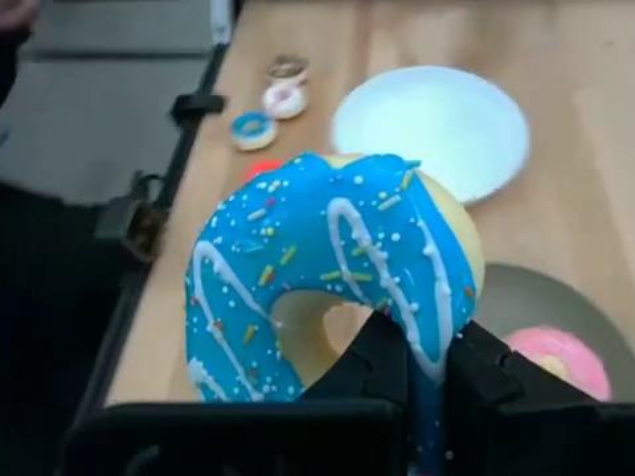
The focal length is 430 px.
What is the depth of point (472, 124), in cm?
43.9
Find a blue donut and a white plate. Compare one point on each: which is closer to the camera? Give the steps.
Blue donut: pixel (339, 232), depth ≈ 8.8 cm
White plate: pixel (427, 114), depth ≈ 45.2 cm
Comparison: 8.8 < 45.2
Closer to the camera: blue donut
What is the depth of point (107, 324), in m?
0.352
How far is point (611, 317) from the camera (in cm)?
34.0
